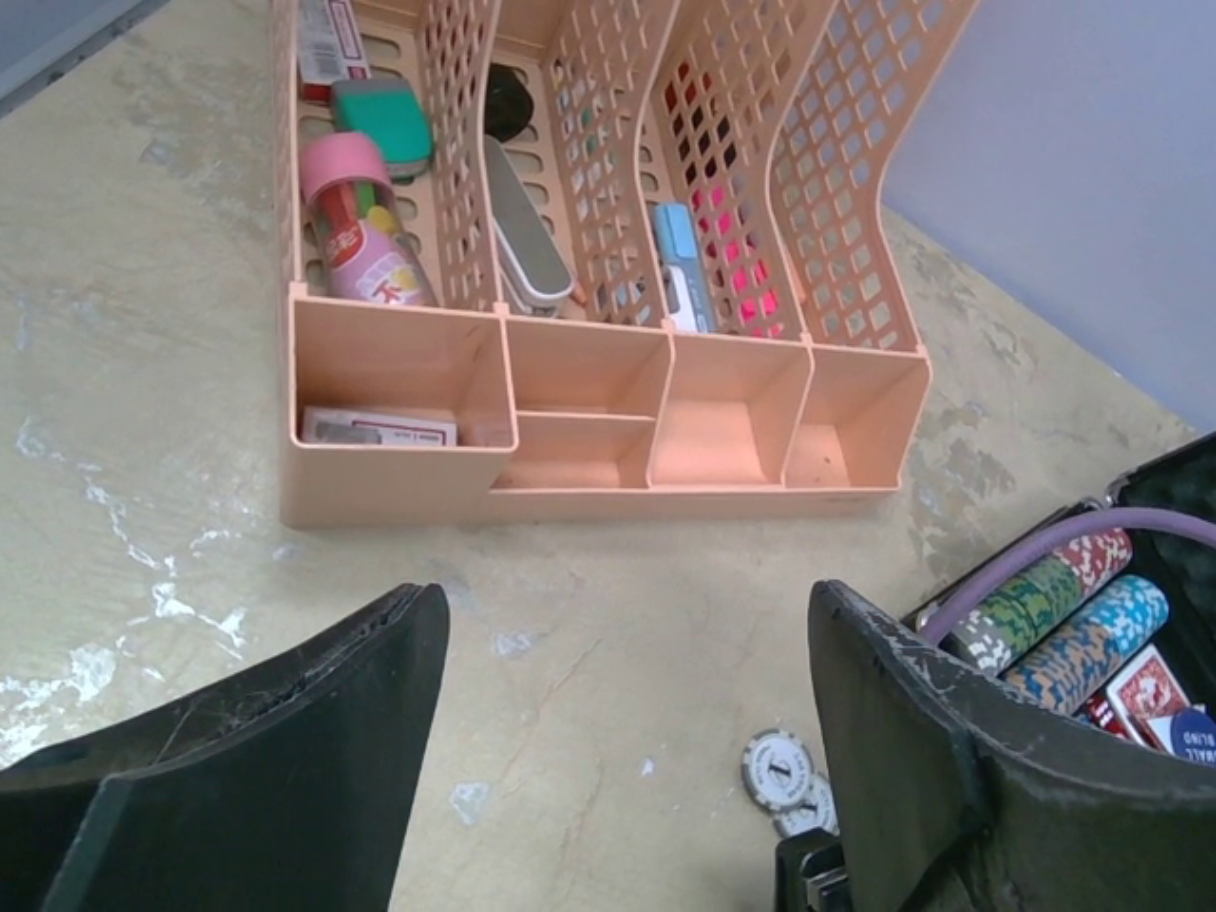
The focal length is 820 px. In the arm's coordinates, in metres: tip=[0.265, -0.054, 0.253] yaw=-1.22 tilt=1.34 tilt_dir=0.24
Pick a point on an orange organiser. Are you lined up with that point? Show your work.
Orange organiser: at (730, 109)
Where the gripper would land if it went straight down: (395, 767)
Error right in the picture ≈ 0.120 m
Error up in the picture ≈ 0.366 m
Picture right, in the arm's axes = (cos(yaw), sin(yaw)) = (cos(-1.22), sin(-1.22)) = (0.344, -0.939)
Picture up, in the arm's axes = (-sin(yaw), cos(yaw)) = (0.939, 0.344)
Move = error right × picture right + error up × picture up = 0.120 × (0.344, -0.939) + 0.366 × (0.939, 0.344) = (0.385, 0.013) m
New position = tip + move = (0.265, -0.054) + (0.385, 0.013) = (0.650, -0.041) m
Distance to move = √(0.385² + 0.013²) = 0.385 m
Lined up (within 0.02 m)? 0.385 ≥ 0.02, so no
